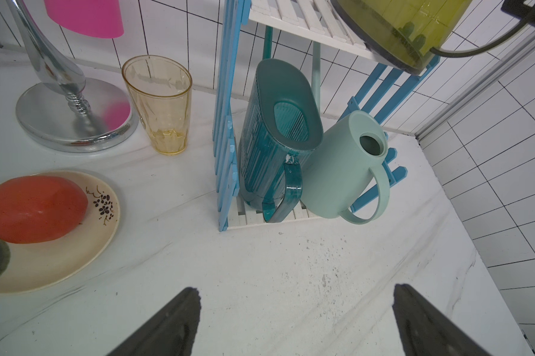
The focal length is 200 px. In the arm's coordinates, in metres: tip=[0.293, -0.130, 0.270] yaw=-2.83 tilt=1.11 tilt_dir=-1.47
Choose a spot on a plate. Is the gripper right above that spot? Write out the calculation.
Plate: at (54, 248)
Spot straight below the gripper: (217, 314)
Error right in the image ≈ -0.214 m
Error up in the image ≈ 0.065 m
Image right, in the arm's axes = (cos(yaw), sin(yaw)) = (cos(-2.83), sin(-2.83)) = (-0.952, -0.307)
Image up, in the arm's axes = (-sin(yaw), cos(yaw)) = (0.307, -0.952)
Move = error right × image right + error up × image up = -0.214 × (-0.952, -0.307) + 0.065 × (0.307, -0.952) = (0.224, 0.004) m
New position = tip + move = (0.293, -0.130) + (0.224, 0.004) = (0.517, -0.126) m
Length of the move = √(0.224² + 0.004²) = 0.224 m
Lined up (within 0.02 m)? 0.224 ≥ 0.02, so no
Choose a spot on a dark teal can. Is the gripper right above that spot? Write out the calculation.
Dark teal can: at (272, 139)
Spot straight below the gripper: (217, 314)
Error right in the image ≈ 0.008 m
Error up in the image ≈ 0.154 m
Image right, in the arm's axes = (cos(yaw), sin(yaw)) = (cos(-2.83), sin(-2.83)) = (-0.952, -0.307)
Image up, in the arm's axes = (-sin(yaw), cos(yaw)) = (0.307, -0.952)
Move = error right × image right + error up × image up = 0.008 × (-0.952, -0.307) + 0.154 × (0.307, -0.952) = (0.040, -0.149) m
New position = tip + move = (0.293, -0.130) + (0.040, -0.149) = (0.333, -0.279) m
Length of the move = √(0.040² + (-0.149)²) = 0.154 m
Lined up (within 0.02 m)? 0.154 ≥ 0.02, so no
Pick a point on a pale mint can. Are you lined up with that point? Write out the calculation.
Pale mint can: at (340, 174)
Spot straight below the gripper: (217, 314)
Error right in the image ≈ 0.145 m
Error up in the image ≈ 0.181 m
Image right, in the arm's axes = (cos(yaw), sin(yaw)) = (cos(-2.83), sin(-2.83)) = (-0.952, -0.307)
Image up, in the arm's axes = (-sin(yaw), cos(yaw)) = (0.307, -0.952)
Move = error right × image right + error up × image up = 0.145 × (-0.952, -0.307) + 0.181 × (0.307, -0.952) = (-0.082, -0.217) m
New position = tip + move = (0.293, -0.130) + (-0.082, -0.217) = (0.211, -0.347) m
Length of the move = √((-0.082)² + (-0.217)²) = 0.232 m
Lined up (within 0.02 m)? 0.232 ≥ 0.02, so no
